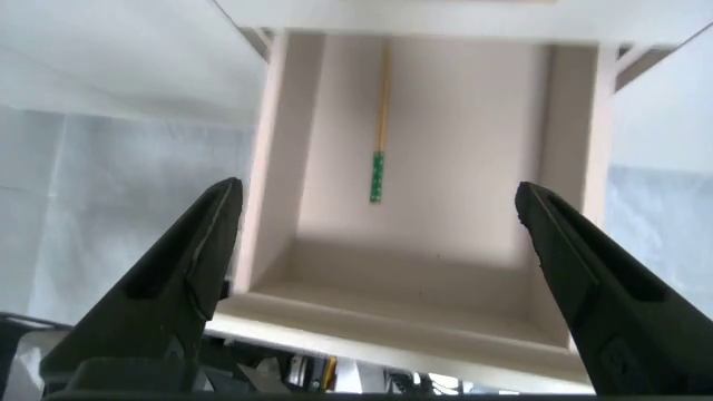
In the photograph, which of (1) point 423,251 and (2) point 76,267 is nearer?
(1) point 423,251

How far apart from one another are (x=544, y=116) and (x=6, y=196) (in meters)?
1.242

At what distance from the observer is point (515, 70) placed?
19.40 inches

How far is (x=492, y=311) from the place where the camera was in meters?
0.477

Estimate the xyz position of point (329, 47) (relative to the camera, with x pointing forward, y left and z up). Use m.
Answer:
(0.527, 0.039, 0.227)

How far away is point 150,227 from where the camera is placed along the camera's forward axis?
3.194ft

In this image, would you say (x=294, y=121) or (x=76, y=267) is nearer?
(x=294, y=121)

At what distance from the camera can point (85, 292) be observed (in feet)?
3.283

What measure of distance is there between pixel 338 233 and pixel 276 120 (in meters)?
0.186

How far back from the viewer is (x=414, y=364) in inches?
12.43

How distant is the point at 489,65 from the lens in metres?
0.499

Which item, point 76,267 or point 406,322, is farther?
point 76,267

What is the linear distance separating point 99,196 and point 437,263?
980mm

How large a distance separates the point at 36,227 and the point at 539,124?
4.170 feet

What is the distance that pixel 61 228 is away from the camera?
101.7cm

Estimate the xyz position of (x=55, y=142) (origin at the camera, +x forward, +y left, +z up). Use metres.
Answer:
(1.016, 0.855, 0.172)

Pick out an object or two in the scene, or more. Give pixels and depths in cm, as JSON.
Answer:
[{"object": "drawer", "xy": [267, 166], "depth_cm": 40.7}, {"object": "chopstick", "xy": [381, 123], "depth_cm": 51.9}]

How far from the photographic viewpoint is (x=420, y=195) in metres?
0.511
